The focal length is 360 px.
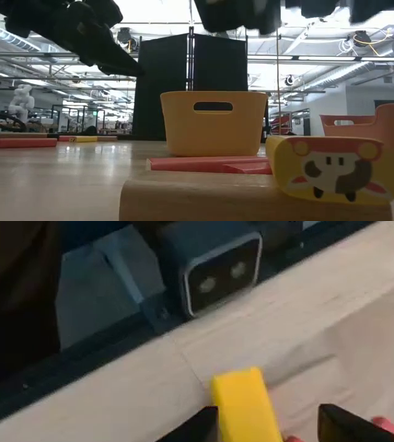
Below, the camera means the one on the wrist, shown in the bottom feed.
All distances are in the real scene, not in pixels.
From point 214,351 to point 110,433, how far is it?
0.066 metres

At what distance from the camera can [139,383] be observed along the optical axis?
0.182m

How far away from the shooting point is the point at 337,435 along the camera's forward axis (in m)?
0.085

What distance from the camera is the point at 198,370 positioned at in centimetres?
18.4

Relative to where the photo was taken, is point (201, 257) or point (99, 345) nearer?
point (201, 257)

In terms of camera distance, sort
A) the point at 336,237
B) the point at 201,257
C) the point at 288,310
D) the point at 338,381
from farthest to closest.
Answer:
1. the point at 336,237
2. the point at 288,310
3. the point at 338,381
4. the point at 201,257

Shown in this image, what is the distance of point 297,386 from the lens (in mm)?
176

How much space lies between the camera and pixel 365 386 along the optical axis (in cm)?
18.0

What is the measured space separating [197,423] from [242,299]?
0.122 metres

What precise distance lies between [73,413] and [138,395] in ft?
0.104

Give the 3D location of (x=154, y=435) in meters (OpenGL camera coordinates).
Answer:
(-0.020, -0.051, -0.171)

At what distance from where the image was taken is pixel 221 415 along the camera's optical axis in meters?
0.149

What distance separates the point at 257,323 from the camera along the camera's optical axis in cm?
19.5

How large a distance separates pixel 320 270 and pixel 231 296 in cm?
6.2

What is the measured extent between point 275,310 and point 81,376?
0.357ft

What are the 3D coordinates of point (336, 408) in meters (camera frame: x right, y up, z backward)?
(0.041, -0.023, -0.099)

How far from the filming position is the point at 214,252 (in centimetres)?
15.5

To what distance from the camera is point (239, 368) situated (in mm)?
184

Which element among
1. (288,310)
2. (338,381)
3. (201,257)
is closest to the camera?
(201,257)

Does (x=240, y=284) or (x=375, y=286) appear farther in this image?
(x=375, y=286)

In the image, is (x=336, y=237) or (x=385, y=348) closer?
(x=385, y=348)

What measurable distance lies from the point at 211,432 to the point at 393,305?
0.537ft

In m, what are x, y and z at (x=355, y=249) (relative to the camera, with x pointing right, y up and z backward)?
(0.099, 0.051, -0.215)
